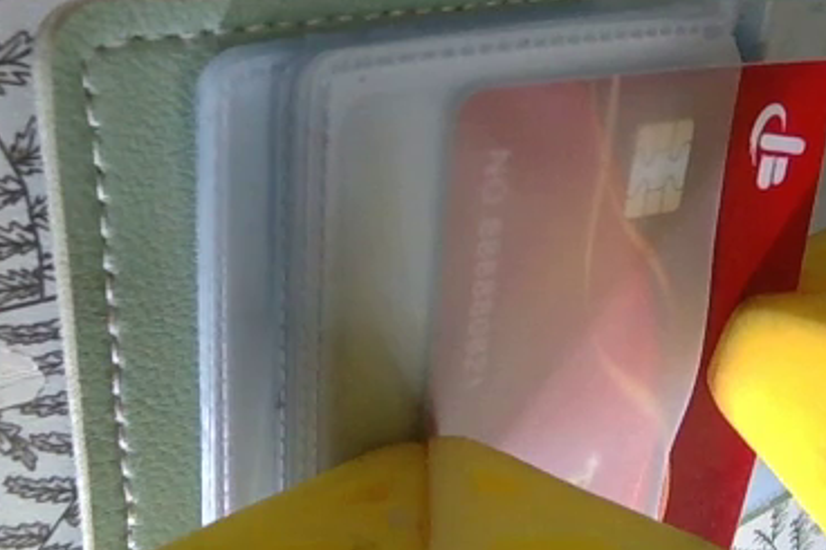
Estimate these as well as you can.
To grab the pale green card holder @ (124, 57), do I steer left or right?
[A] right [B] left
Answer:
B
